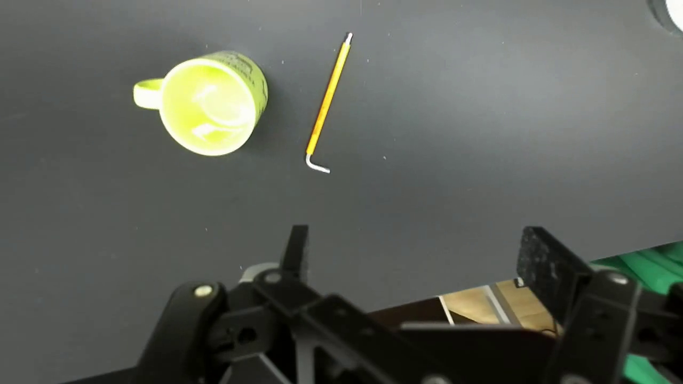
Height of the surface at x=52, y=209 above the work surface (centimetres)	0.0
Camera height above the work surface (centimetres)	45.8
